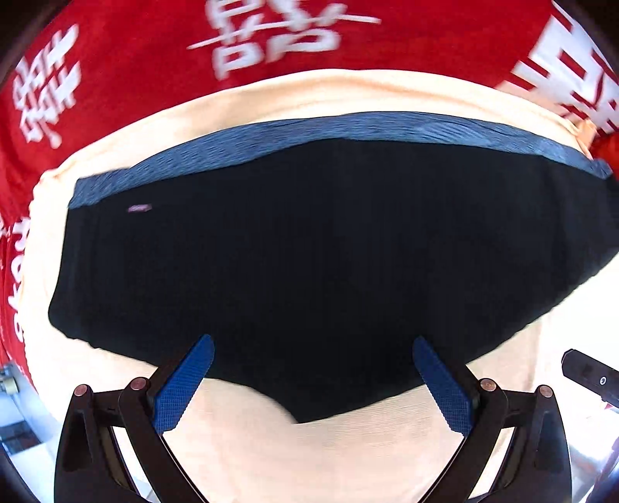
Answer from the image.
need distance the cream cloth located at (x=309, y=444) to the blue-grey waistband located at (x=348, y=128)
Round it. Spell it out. twenty-three centimetres
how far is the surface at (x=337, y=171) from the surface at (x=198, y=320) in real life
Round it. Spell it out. fourteen centimetres
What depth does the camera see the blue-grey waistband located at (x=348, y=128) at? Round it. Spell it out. sixteen centimetres
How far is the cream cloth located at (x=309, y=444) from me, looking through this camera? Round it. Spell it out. fourteen centimetres
